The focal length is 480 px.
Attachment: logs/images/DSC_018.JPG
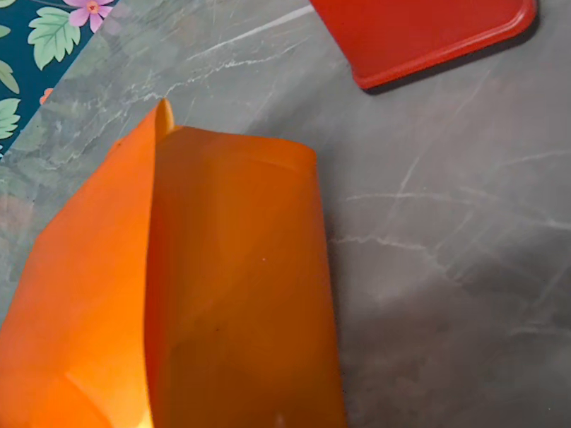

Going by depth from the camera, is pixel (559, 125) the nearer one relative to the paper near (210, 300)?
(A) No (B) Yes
(A)
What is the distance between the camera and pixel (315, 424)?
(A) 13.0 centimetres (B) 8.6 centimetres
(A)
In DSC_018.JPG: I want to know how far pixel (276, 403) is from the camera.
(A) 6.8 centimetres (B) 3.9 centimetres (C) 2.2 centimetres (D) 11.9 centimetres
(D)
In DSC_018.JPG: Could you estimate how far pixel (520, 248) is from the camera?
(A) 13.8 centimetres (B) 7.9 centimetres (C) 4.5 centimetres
(A)
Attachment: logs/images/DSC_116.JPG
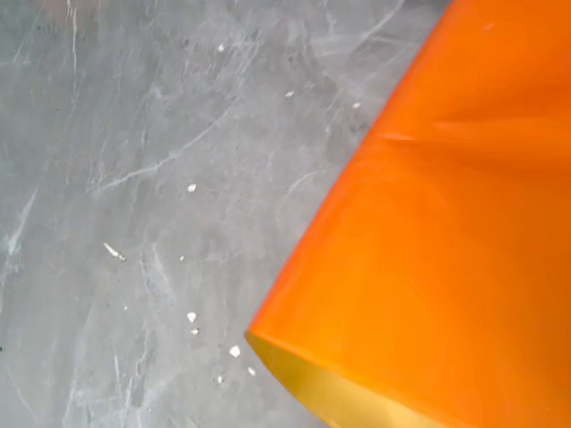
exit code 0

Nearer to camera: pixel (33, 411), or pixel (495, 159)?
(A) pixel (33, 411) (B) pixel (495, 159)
(B)
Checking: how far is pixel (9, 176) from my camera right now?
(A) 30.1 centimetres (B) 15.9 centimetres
(A)
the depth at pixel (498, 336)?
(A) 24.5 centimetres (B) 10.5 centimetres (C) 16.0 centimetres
(B)
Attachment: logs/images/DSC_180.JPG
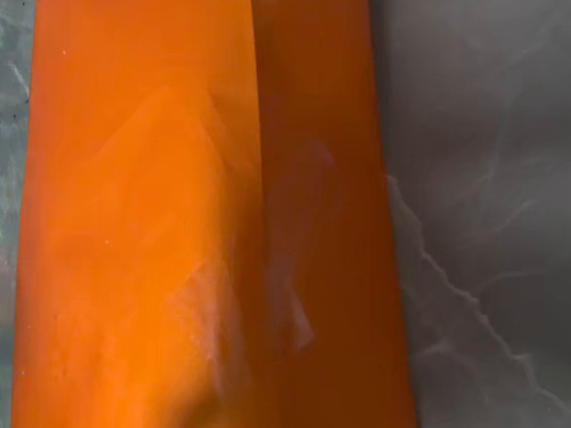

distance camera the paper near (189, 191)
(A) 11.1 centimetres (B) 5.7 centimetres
(A)
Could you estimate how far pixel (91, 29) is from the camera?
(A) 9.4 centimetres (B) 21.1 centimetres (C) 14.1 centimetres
(C)
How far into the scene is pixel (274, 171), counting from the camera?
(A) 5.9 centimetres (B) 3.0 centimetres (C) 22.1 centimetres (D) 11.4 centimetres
(D)
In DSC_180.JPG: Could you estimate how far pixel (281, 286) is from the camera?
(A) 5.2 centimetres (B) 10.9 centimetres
(B)
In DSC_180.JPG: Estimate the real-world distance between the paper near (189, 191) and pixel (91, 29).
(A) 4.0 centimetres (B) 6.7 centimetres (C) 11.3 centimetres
(B)
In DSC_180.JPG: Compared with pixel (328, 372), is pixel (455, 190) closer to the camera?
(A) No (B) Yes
(A)
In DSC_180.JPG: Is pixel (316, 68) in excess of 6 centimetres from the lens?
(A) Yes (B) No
(A)
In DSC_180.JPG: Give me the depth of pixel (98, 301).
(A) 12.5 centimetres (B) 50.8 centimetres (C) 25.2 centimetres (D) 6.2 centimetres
(A)
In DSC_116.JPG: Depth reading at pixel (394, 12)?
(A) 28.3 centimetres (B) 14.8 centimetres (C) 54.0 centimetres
(A)
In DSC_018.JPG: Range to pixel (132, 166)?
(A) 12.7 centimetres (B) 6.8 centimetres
(A)
